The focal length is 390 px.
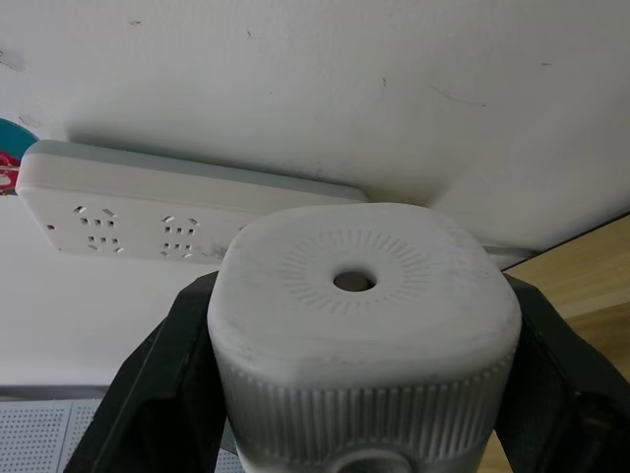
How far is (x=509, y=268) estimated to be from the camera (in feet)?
1.153

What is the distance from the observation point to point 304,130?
0.587ft

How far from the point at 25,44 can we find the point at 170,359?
13.5 centimetres

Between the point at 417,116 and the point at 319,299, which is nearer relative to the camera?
the point at 319,299

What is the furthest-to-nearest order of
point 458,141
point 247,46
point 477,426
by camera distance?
point 458,141, point 247,46, point 477,426

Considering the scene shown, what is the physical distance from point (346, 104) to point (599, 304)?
238mm

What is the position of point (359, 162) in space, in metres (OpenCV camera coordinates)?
(0.023, -0.038, 0.202)

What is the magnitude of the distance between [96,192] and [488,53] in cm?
16.9

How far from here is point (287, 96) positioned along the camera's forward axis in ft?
0.519

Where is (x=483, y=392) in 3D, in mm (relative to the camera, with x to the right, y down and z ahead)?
(27, 25, 61)

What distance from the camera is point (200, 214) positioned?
0.187 meters

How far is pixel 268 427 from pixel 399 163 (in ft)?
0.544

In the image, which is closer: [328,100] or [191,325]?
[191,325]

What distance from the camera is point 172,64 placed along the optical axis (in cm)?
14.2

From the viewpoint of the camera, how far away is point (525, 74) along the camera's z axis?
0.152m

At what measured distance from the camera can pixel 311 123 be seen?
0.175 meters

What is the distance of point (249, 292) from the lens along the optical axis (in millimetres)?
67

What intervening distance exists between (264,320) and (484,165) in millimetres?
184

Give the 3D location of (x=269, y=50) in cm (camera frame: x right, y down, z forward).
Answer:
(-1.7, -6.6, 13.8)

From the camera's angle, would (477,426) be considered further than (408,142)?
No

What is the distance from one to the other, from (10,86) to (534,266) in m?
0.357

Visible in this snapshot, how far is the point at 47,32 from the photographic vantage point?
0.128 m

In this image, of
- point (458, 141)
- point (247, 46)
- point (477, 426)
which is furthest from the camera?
point (458, 141)
